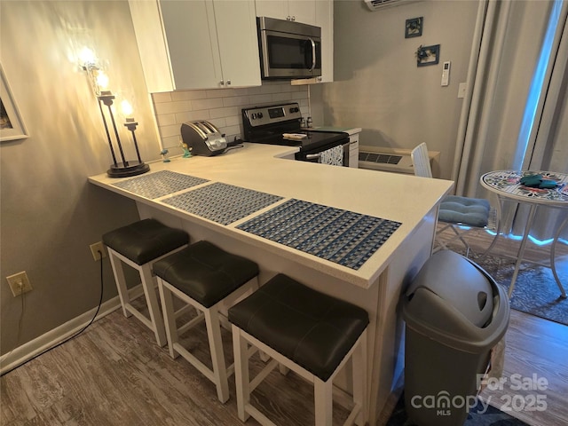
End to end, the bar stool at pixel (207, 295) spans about sixty-four centimetres.
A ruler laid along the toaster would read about twenty-eight centimetres.
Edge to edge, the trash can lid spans twenty-seven centimetres.
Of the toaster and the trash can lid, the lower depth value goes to the trash can lid.
